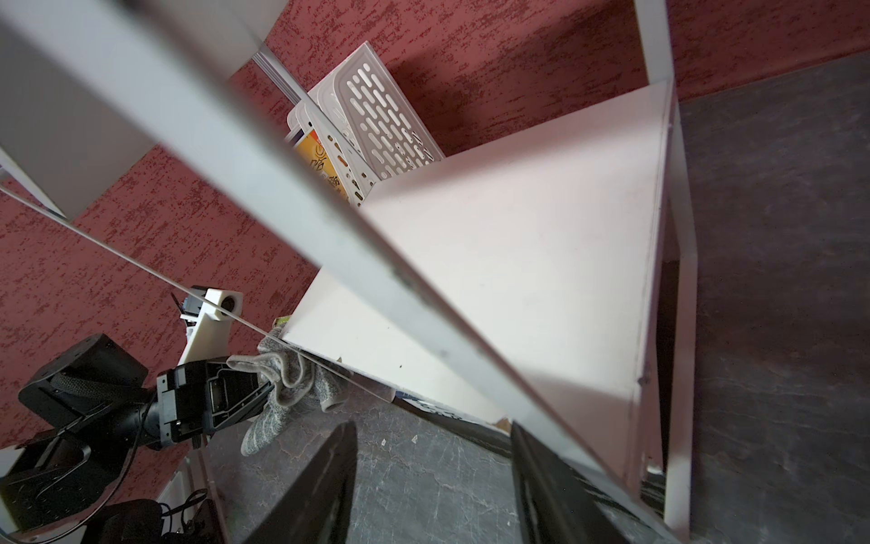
1. Robot, how far are your fingertips from the cloth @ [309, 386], in cm? Leave out the unit.
25.8
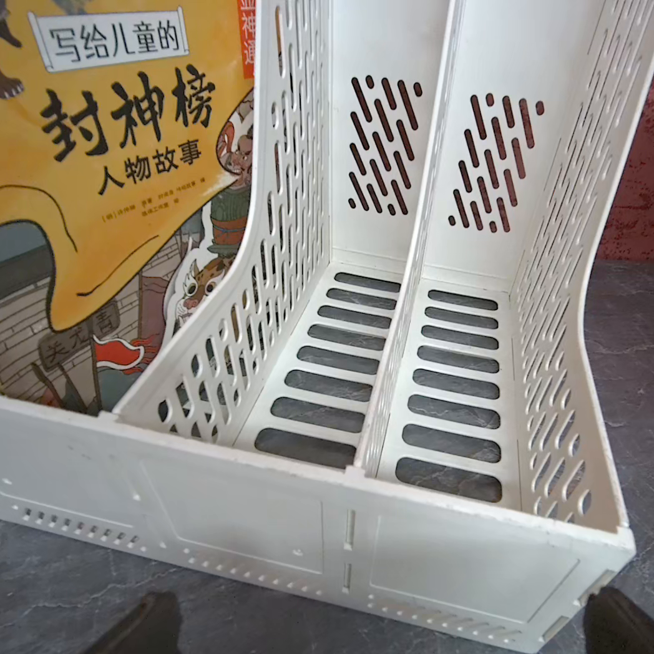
2. Robot, how far are your fingertips from the white perforated file rack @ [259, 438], in cm? Leave out the unit.
16.0
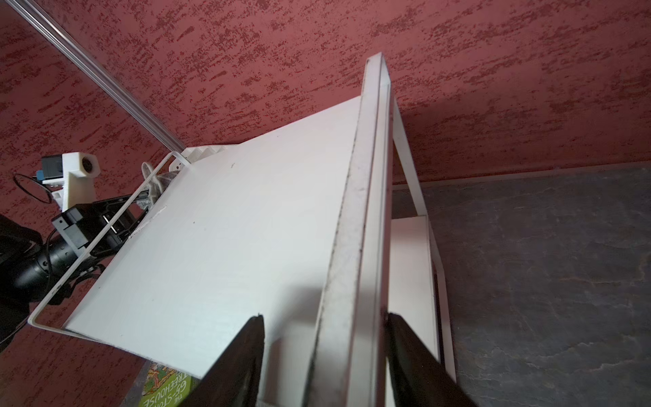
3. Robot, how far are your fingertips from the white board @ [227, 256], in cm? Leave out the unit.
7.8
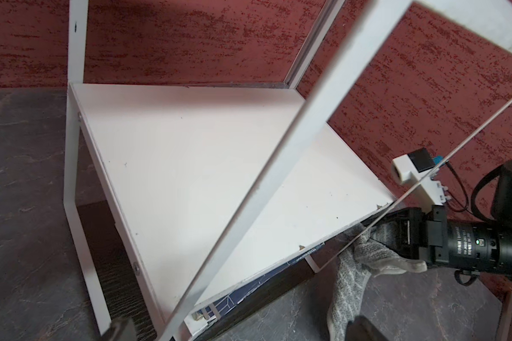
4. Robot, how far are your fingertips from the cloth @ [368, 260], in cm? Leave out the unit.
32.1
